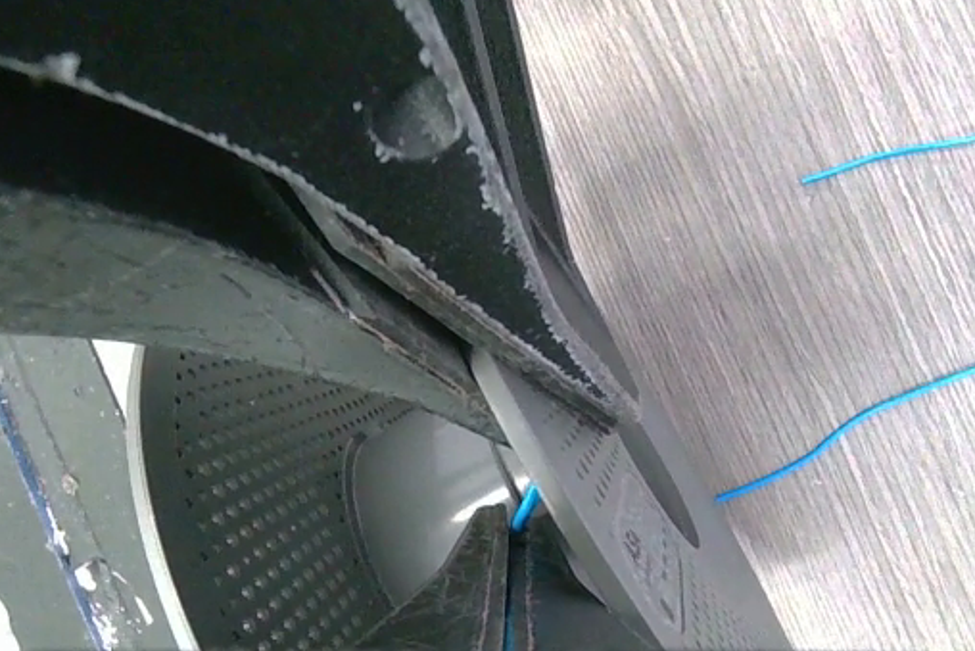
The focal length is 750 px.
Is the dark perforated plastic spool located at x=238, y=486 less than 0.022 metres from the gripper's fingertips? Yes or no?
No
